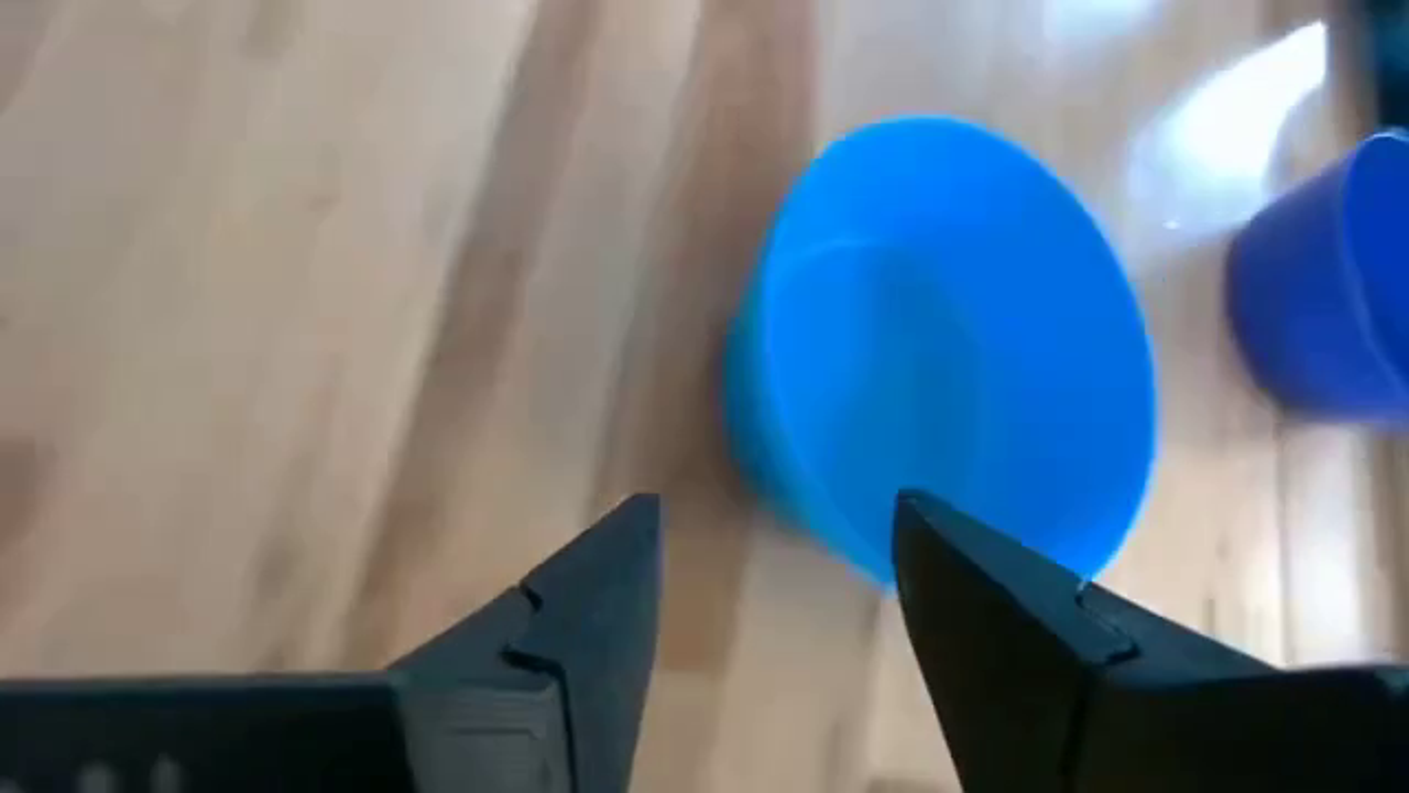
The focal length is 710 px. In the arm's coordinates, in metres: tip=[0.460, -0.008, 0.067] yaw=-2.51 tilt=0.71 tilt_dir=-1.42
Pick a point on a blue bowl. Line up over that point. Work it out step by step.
Blue bowl: at (936, 371)
Going straight down, the gripper lands at: (652, 541)
Gap right in the picture ≈ 0.080 m
Gap up in the picture ≈ 0.050 m
Picture right, in the arm's axes = (cos(yaw), sin(yaw)) = (cos(-2.51), sin(-2.51)) = (-0.807, -0.590)
Picture up, in the arm's axes = (-sin(yaw), cos(yaw)) = (0.590, -0.807)
Move = gap right · picture right + gap up · picture up = 0.080 · (-0.807, -0.590) + 0.050 · (0.590, -0.807) = (-0.035, -0.088) m
Target = tip + move = (0.460, -0.008) + (-0.035, -0.088) = (0.425, -0.096) m
Length of the move = √((-0.035)² + (-0.088)²) = 0.095 m
Lined up to begin with (within 0.02 m)? 0.095 ≥ 0.02, so no
